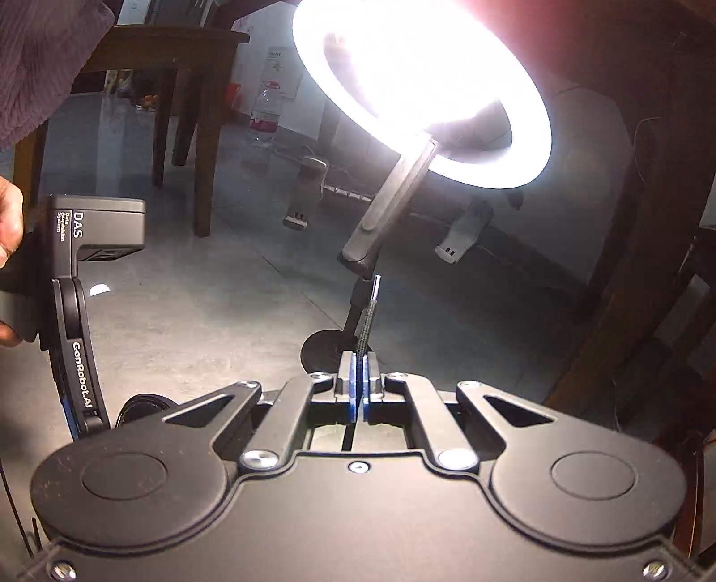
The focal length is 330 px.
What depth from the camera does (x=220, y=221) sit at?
77.5 centimetres

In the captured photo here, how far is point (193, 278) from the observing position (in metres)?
0.56

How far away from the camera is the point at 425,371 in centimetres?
53.4

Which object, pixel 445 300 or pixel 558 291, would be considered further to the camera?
pixel 558 291

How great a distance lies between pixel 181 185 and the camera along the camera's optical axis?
907 mm

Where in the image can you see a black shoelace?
[368,323]

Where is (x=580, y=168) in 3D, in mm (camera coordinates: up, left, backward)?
(355, -667, -813)

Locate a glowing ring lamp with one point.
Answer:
[515, 148]

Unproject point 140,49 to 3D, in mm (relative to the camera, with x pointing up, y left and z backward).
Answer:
(404, 377, -368)

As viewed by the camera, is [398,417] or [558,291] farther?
[558,291]

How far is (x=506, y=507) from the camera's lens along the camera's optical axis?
0.04m

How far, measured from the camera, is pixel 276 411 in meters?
0.08

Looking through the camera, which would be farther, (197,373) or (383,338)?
(383,338)

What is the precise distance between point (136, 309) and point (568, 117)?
3.904ft

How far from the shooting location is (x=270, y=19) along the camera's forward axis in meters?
1.61

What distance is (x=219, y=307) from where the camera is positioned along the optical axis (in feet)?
1.71

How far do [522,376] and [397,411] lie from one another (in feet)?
1.95

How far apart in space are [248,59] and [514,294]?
7.110 feet

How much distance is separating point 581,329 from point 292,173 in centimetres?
116.4
